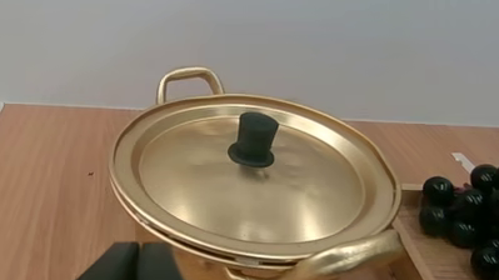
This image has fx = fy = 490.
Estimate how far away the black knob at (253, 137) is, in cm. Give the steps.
Physical size ~ 3.2 cm
Edges: (249, 166), (257, 111)
Size in the image = sqrt((257 - 249)**2 + (166 - 111)**2) = 56 px
Depth = focal length * physical size / size in the image = 490 * 3.2 / 56 = 28.0 cm
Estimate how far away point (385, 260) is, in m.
0.21
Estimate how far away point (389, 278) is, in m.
0.32
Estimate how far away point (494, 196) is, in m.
0.31
